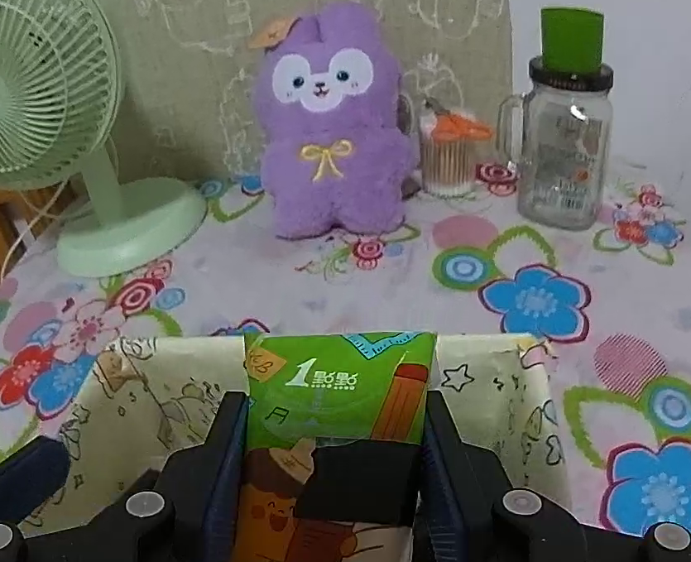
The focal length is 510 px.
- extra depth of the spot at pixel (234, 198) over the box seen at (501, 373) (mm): 331
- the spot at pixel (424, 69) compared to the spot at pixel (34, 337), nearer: spot at pixel (34, 337)
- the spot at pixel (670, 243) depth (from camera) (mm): 387
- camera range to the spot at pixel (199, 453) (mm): 93
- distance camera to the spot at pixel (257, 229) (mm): 480
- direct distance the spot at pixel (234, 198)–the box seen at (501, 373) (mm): 401
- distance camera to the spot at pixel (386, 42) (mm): 475
